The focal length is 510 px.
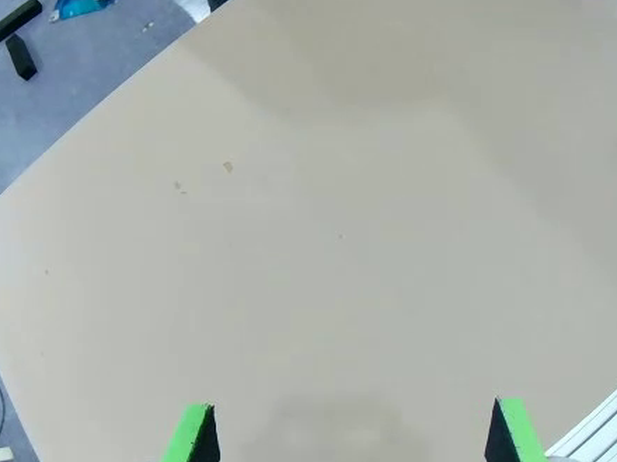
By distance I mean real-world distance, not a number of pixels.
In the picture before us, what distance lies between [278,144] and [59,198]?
0.896 ft

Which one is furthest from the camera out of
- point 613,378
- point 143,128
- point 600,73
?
point 143,128

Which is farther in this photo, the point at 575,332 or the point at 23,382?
the point at 23,382

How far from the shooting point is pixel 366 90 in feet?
1.647

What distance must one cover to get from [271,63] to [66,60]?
64.04 inches

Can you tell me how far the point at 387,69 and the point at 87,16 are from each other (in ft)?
5.885

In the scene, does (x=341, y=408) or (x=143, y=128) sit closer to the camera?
(x=341, y=408)

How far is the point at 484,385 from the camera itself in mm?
413

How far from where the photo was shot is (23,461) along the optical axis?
140.7 cm

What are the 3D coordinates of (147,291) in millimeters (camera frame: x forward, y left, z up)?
(500, 164, -62)

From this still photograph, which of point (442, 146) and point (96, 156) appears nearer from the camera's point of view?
point (442, 146)

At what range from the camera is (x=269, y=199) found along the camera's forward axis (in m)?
0.496

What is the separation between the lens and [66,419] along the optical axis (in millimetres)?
487

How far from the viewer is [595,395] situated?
388mm

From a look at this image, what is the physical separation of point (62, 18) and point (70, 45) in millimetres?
184

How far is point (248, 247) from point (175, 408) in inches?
6.92

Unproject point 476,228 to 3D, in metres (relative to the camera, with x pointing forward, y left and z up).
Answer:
(0.447, -0.153, 0.003)

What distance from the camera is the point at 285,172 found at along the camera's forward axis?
50.0 centimetres

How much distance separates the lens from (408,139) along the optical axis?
18.93 inches

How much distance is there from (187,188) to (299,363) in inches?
8.44

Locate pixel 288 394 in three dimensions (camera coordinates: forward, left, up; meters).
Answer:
(0.448, 0.017, -0.149)

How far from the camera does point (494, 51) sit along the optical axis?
19.04 inches

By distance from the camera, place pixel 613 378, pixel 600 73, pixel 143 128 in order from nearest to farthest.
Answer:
pixel 613 378 < pixel 600 73 < pixel 143 128
